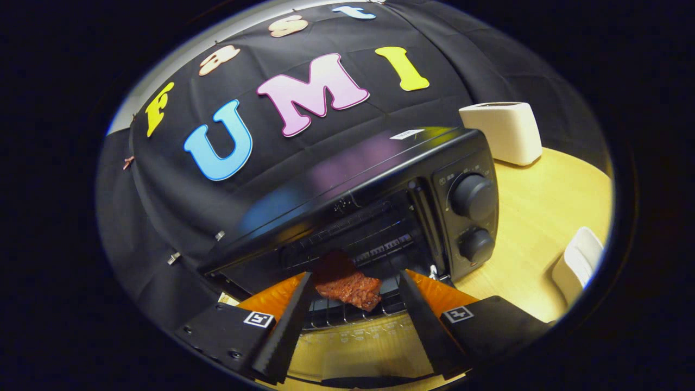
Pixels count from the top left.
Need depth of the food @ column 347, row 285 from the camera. 0.157 meters
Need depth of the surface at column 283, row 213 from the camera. 0.137 meters
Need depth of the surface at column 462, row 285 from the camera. 0.170 meters
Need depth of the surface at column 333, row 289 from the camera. 0.161 meters
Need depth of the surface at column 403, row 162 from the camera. 0.103 meters
